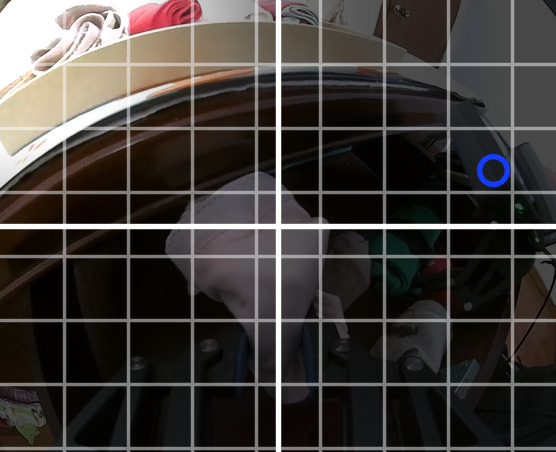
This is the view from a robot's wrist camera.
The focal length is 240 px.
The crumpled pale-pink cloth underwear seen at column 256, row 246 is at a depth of 4 inches.
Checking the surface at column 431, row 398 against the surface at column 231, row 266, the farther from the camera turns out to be the surface at column 231, row 266.
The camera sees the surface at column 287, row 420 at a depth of 5 inches.
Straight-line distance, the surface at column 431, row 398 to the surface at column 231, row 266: 3 inches.
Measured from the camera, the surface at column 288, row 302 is 3 inches away.
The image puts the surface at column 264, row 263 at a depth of 3 inches.
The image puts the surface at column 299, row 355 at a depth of 4 inches.
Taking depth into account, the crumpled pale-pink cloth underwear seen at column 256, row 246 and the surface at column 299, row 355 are 2 inches apart.
